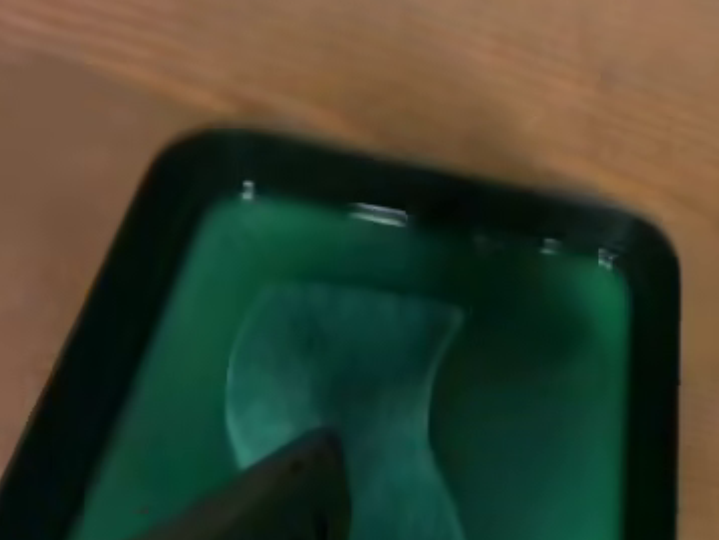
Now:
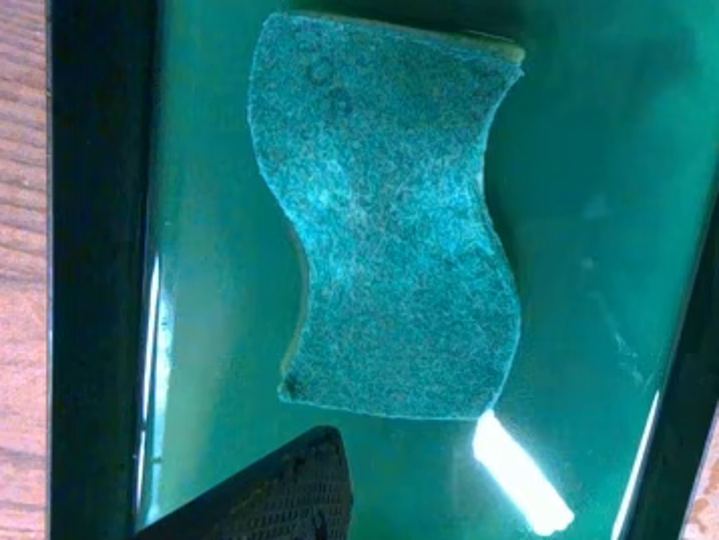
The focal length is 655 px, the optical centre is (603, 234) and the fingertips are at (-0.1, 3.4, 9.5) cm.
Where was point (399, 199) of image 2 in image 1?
[357, 426]
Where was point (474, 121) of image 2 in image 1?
[424, 361]
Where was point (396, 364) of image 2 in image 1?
out of view
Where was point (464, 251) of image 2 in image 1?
[412, 481]
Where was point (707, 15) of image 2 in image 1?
[594, 297]
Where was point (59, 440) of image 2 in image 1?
out of view
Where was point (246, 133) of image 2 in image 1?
[220, 383]
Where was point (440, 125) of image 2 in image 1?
[397, 363]
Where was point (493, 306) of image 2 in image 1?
[438, 537]
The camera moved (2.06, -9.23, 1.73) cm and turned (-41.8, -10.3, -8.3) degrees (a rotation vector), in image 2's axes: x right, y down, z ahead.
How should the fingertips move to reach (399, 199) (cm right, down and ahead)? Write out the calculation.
Match in image 1: (357, 426)
Lens distortion: small
Corrected for the turn = (357, 426) rotated by (41.8, 10.3, 8.3) degrees = (486, -107)
Parallax in y = -107 - 199 = -306 px
Pixels from centre = -107 - 234 = -341 px
Depth = (focal length · move down - pixels from centre · move ahead) / parallax = (655 · (-9.23) - (-341) · 1.73) / (-306) = (-6045.65 - (-589.93)) / (-306) = -5455.72 / (-306) = 17.8 cm
Right of the camera = (x - centre x) · depth / focal length = (399 - 603) · 17.8 / 655 = -5.5 cm
Down from the camera = (y - centre y) · depth / focal length = (199 - 234) · 17.8 / 655 = -1.0 cm
From the fingertips = (right, down, depth) - fingertips = (-5.5, -1.0, 17.8) - (-0.1, 3.4, 9.5) = (-5.4, -4.4, 8.3) cm
Between the fingers? no
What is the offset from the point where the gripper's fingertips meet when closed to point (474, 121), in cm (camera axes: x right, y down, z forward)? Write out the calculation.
Match in image 1: (424, 361)
Lens distortion: small
Corrected for the turn = (424, 361) rotated by (41.8, 10.3, 8.3) degrees = (554, -176)
Parallax in y = -176 - 121 = -297 px
Pixels from centre = -176 - 234 = -410 px
Depth = (focal length · move down - pixels from centre · move ahead) / parallax = (655 · (-9.23) - (-410) · 1.73) / (-297) = (-6045.65 - (-709.3)) / (-297) = -5336.35 / (-297) = 18.0 cm
Right of the camera = (x - centre x) · depth / focal length = (474 - 603) · 18.0 / 655 = -3.5 cm
Down from the camera = (y - centre y) · depth / focal length = (121 - 234) · 18.0 / 655 = -3.1 cm
From the fingertips = (right, down, depth) - fingertips = (-3.5, -3.1, 18.0) - (-0.1, 3.4, 9.5) = (-3.4, -6.5, 8.5) cm
Between the fingers? no
